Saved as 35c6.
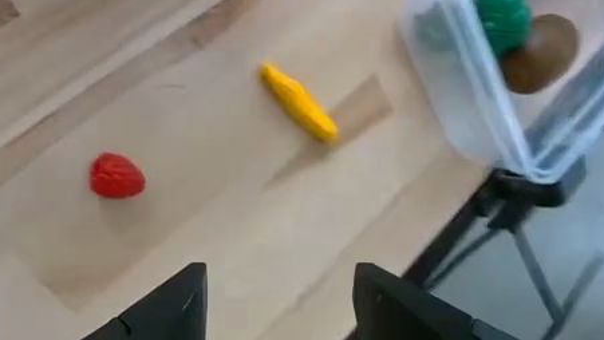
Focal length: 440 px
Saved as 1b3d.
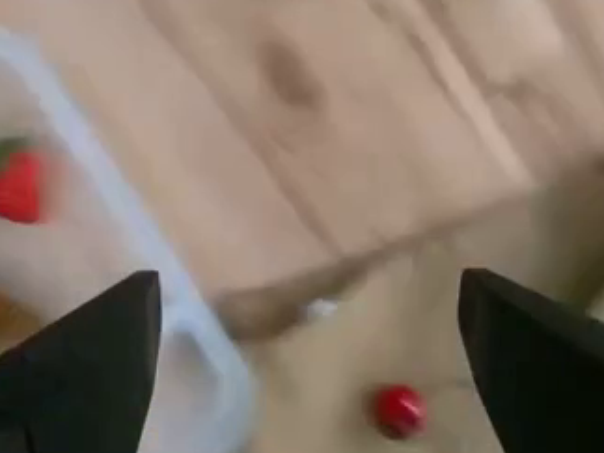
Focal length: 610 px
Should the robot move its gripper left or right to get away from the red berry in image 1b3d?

left

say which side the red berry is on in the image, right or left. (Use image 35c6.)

left

